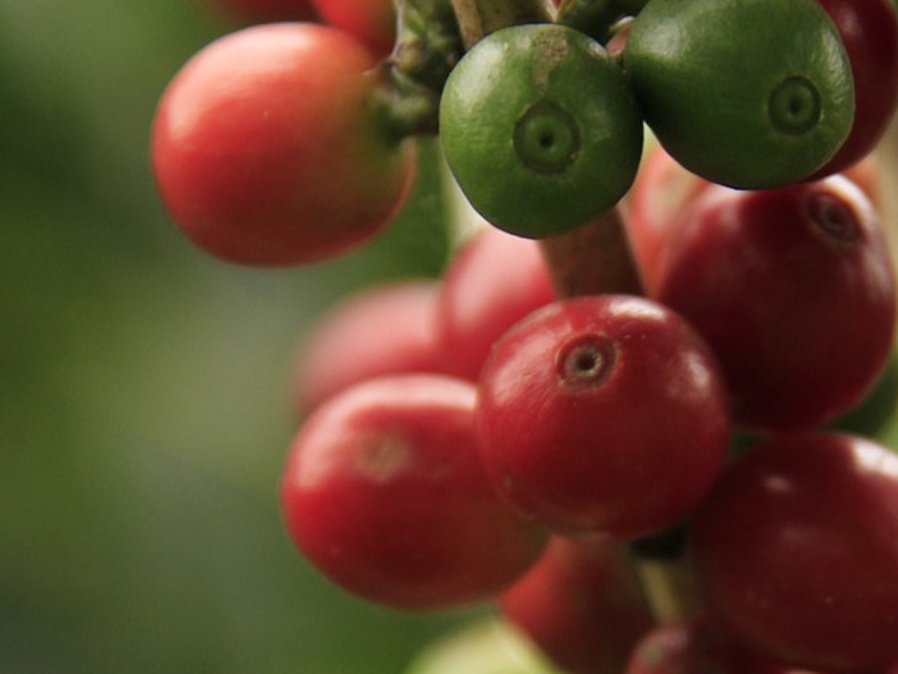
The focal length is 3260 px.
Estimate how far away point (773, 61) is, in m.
0.17
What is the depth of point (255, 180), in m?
0.19
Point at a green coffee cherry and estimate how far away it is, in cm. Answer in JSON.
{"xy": [741, 77], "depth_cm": 17.3}
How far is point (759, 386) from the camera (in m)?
0.20
